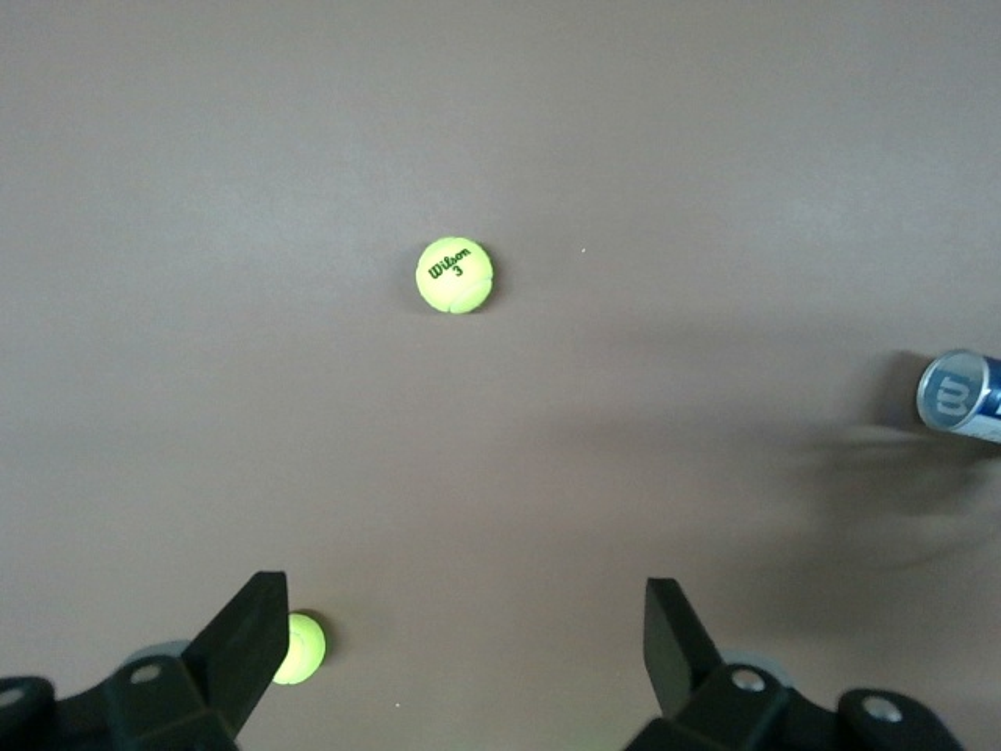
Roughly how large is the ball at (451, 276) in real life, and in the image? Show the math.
Physical span ≈ 6.7 cm
Edge pixels: (416, 276), (491, 276)
Span in the image = 491 − 416 = 75 px
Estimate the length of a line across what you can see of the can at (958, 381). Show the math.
Physical span ≈ 7.8 cm
Edge pixels: (958, 351), (958, 432)
Span in the image = 432 − 351 = 81 px
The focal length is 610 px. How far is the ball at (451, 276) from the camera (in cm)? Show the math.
Distance from the camera = focal length × physical span / span in the image = 610 × 6.7 / 75 = 54.5 cm
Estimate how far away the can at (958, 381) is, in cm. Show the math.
Distance from the camera = focal length × physical span / span in the image = 610 × 7.8 / 81 = 58.7 cm
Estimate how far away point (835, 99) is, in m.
0.551
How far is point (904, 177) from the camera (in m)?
0.562
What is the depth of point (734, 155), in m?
0.562
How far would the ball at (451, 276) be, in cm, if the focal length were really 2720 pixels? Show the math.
Distance from the camera = focal length × physical span / span in the image = 2720 × 6.7 / 75 = 243.0 cm
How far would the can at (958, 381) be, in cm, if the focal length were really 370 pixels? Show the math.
Distance from the camera = focal length × physical span / span in the image = 370 × 7.8 / 81 = 35.6 cm
